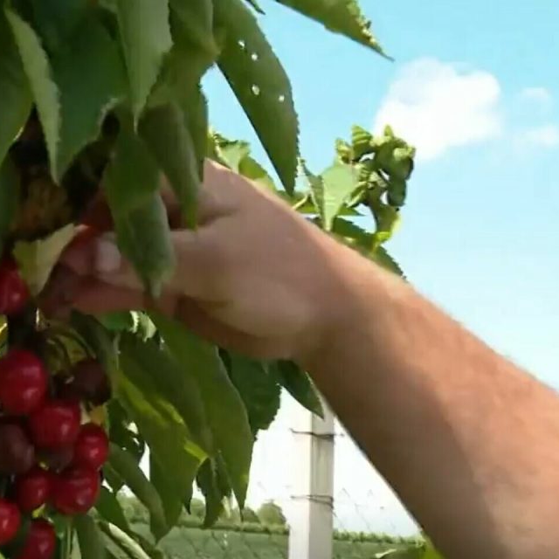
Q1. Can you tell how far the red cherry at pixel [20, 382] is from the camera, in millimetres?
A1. It's roughly 733 mm from the lens.

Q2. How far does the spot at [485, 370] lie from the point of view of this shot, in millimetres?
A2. Depth: 844 mm.

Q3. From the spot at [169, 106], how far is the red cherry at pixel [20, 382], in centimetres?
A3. Just about 14.6 cm.

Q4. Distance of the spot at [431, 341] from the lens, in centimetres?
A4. Roughly 84.4 cm from the viewpoint.

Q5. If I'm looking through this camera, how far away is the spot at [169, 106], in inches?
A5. Roughly 25.2 in.

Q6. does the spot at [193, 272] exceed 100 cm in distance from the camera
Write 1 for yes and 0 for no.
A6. 0

